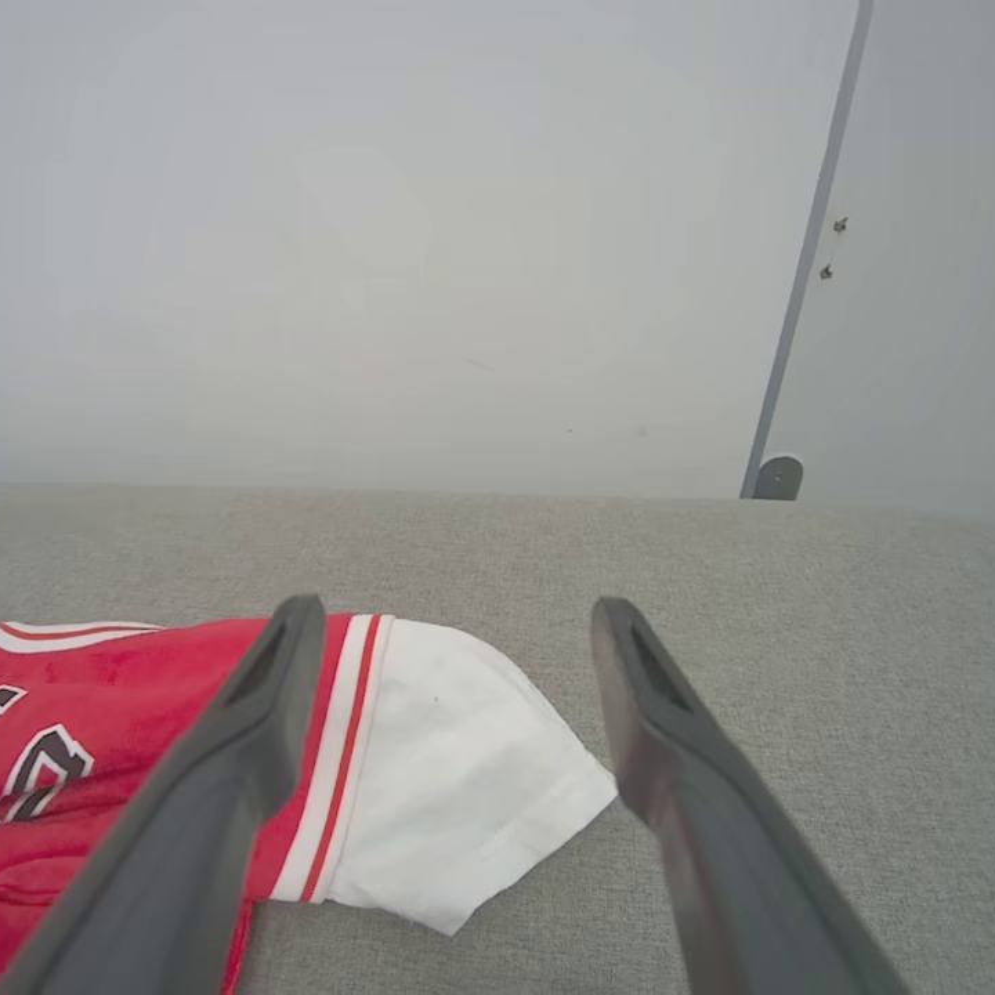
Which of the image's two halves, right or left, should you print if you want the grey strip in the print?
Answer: right
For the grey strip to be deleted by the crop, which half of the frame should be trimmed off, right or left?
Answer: right
